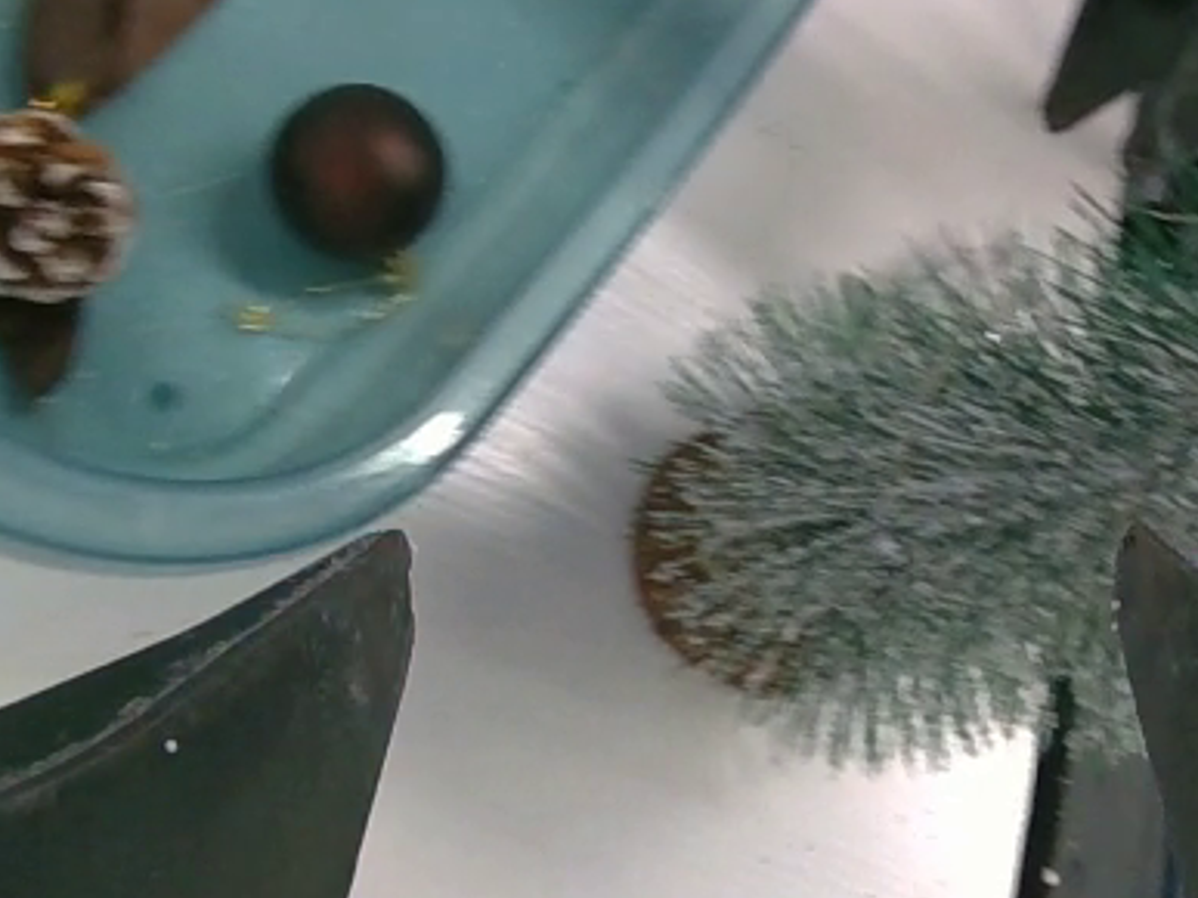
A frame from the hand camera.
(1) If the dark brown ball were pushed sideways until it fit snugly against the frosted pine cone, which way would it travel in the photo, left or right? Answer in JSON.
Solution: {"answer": "left"}
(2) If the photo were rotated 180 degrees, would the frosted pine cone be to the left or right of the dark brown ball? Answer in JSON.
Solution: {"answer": "right"}
